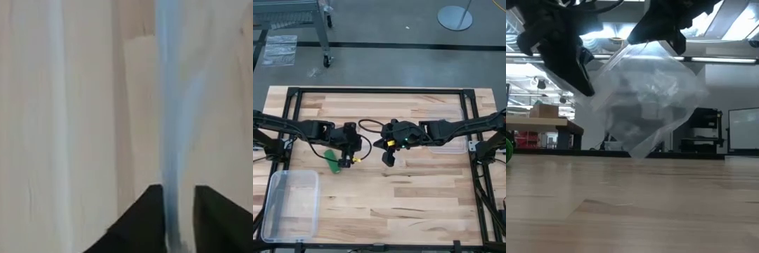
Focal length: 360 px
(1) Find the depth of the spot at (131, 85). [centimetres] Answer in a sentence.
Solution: The spot at (131, 85) lies at roughly 24.8 cm from the camera.
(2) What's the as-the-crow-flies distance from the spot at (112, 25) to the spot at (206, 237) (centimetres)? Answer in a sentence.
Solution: The 3D distance between the spot at (112, 25) and the spot at (206, 237) comes to 20.2 cm.
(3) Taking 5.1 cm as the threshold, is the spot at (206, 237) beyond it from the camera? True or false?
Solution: True.
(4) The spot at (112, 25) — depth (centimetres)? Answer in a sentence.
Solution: Relative to the camera, the spot at (112, 25) sits at a depth of 26.4 cm.
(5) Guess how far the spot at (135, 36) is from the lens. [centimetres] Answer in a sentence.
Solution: In this image, the depth of the spot at (135, 36) is roughly 25.7 cm.
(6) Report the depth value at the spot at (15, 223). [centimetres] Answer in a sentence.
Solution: The distance between the lens and the spot at (15, 223) is 24.3 cm.
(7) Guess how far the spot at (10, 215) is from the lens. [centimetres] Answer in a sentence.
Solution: The camera's distance to the spot at (10, 215) comes out to 24.5 cm.
